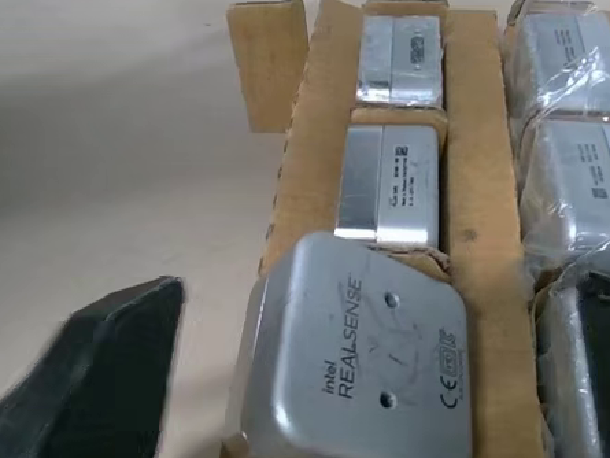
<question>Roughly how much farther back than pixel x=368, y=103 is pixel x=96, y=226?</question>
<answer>3.8 cm.</answer>
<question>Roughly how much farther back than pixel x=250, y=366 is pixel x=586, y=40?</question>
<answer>5.2 cm.</answer>
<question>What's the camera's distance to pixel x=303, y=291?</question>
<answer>9.4 cm.</answer>
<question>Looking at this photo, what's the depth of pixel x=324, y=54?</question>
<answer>17.1 cm.</answer>
